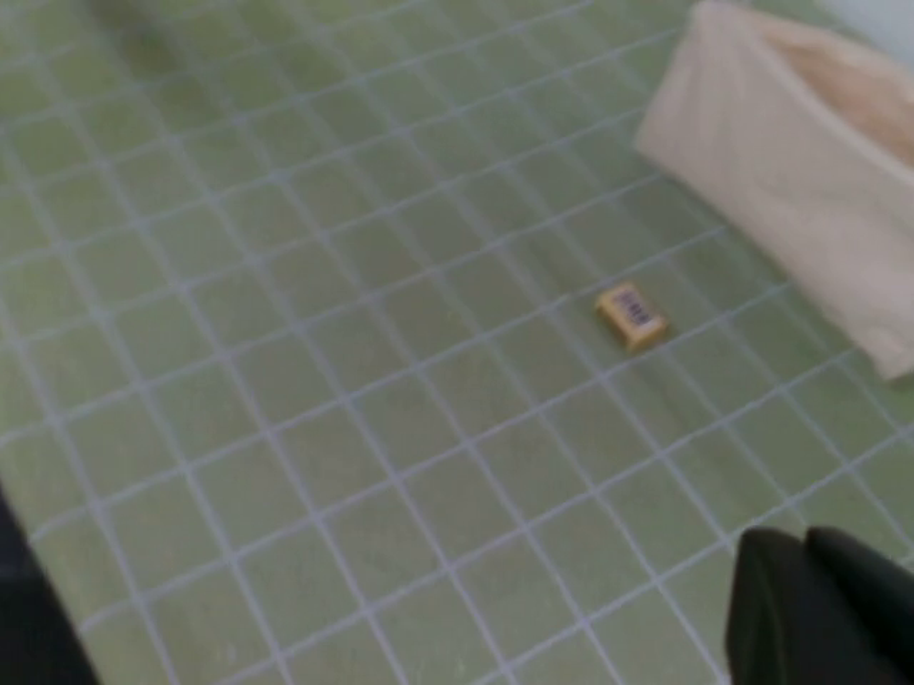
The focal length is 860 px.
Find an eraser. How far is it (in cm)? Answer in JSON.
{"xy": [631, 316], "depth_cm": 44.2}
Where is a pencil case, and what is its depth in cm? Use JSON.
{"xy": [800, 171], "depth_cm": 41.8}
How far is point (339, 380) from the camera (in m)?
0.412
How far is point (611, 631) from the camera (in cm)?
36.6
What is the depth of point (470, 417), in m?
0.408
